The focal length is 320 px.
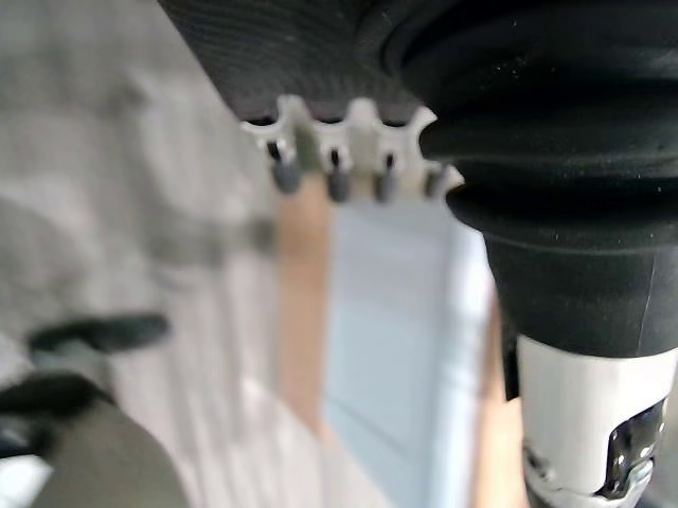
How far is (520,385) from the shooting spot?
7.7 centimetres

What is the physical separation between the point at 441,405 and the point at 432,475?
91mm

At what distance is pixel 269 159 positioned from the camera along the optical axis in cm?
11.5

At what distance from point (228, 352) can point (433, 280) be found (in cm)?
44.7

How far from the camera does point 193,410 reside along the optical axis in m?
0.601

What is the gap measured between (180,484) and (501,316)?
0.268 metres

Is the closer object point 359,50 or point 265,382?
point 359,50

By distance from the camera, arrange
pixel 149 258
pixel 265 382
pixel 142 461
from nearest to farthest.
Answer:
pixel 142 461 < pixel 149 258 < pixel 265 382

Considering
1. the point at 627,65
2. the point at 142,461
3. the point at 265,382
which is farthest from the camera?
the point at 265,382

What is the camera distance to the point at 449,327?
1.187ft

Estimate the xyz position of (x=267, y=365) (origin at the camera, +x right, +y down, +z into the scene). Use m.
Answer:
(-0.178, 0.226, 0.702)

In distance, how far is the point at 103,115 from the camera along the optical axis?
43.9 cm

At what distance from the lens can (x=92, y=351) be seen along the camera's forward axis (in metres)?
0.483

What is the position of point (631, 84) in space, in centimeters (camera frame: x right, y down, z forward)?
(3.4, -2.2, 3.9)

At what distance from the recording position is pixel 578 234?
48 millimetres

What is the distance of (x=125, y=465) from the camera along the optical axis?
21.3cm

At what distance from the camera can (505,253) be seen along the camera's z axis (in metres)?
0.063

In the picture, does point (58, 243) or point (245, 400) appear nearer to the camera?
point (58, 243)

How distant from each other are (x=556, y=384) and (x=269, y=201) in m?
0.614

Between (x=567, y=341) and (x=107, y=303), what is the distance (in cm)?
59.0

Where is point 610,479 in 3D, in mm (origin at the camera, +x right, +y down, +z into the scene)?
(61, 51, 74)

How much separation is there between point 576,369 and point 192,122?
587 mm

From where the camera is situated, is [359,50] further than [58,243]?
No
